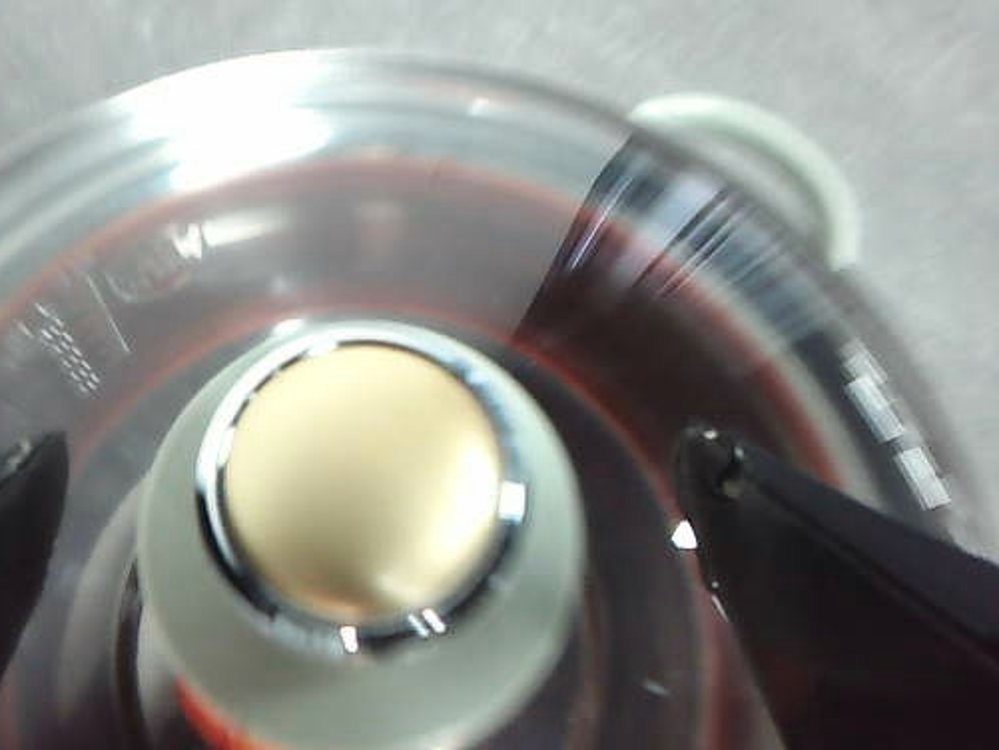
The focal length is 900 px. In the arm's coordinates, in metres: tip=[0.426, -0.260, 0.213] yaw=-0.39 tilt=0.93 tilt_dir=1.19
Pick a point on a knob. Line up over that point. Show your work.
Knob: pixel (361, 483)
Spot straight below the gripper: (374, 455)
Gap right in the image ≈ -0.001 m
Gap up in the image ≈ -0.005 m
Image right, in the arm's axes = (cos(yaw), sin(yaw)) = (cos(-0.39), sin(-0.39)) = (0.925, -0.380)
Image up, in the arm's axes = (-sin(yaw), cos(yaw)) = (0.380, 0.925)
Move = gap right × image right + gap up × image up = -0.001 × (0.925, -0.380) + (-0.005) × (0.380, 0.925) = (-0.003, -0.004) m
Target = tip + move = (0.426, -0.260) + (-0.003, -0.004) = (0.423, -0.264) m
Distance to move = √((-0.003)² + (-0.004)²) = 0.005 m
Lined up to begin with (within 0.02 m)? 0.005 < 0.02, so yes
